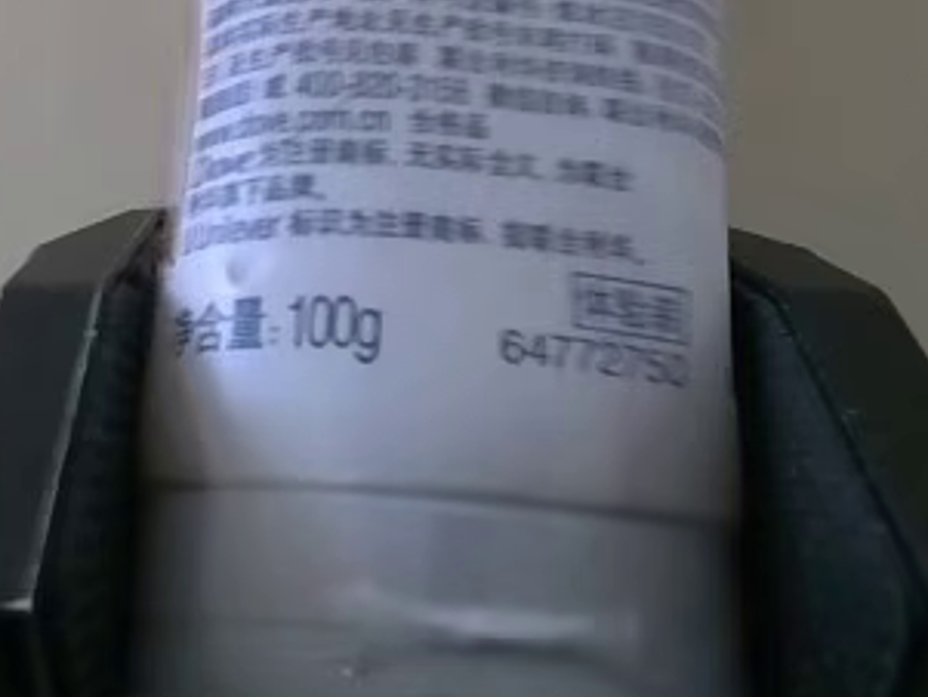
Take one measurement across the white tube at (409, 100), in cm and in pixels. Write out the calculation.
Actual size ≈ 3.5 cm
Edge pixels: (192, 100), (719, 100)
Apparent size = 719 - 192 = 527 px
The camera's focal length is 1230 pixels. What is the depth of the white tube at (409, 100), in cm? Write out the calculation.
Depth = focal length × actual size / apparent size = 1230 × 3.5 / 527 = 8.2 cm
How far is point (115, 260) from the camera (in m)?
0.08
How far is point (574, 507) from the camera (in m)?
0.07
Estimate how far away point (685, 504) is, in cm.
7.1
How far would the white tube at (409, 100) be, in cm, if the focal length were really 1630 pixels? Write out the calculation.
Depth = focal length × actual size / apparent size = 1630 × 3.5 / 527 = 10.8 cm
